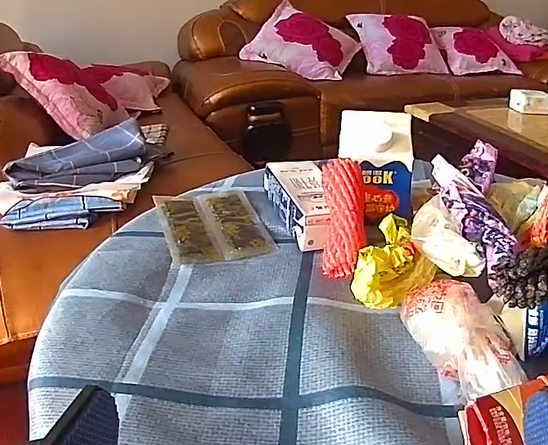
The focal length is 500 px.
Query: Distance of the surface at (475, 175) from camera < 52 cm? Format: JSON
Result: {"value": true}
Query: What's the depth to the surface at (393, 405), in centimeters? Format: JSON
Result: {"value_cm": 28.0}
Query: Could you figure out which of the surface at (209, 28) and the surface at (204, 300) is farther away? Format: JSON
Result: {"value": "surface at (209, 28)"}
